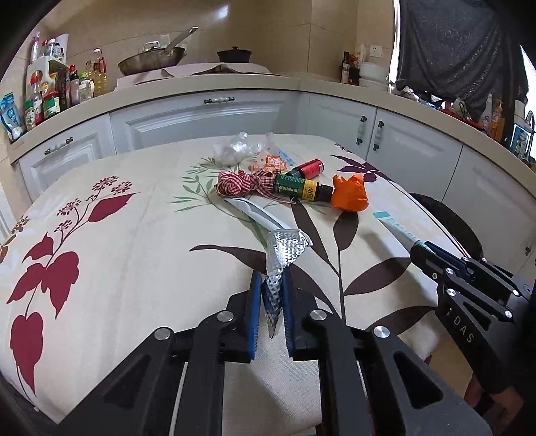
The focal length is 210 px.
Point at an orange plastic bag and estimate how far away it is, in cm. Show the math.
Position in the image: (348, 196)
Edges: (348, 179), (349, 211)
Size in the image = √((349 − 348)² + (211 − 179)²) = 32 px
Real size ≈ 3.4 cm
Distance = focal length × real size ÷ size in the image = 210 × 3.4 ÷ 32 = 22.3 cm
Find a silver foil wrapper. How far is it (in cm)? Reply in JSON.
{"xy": [285, 246], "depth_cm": 13.6}
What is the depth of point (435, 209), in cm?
43.6
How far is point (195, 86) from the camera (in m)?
0.544
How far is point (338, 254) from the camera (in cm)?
17.6
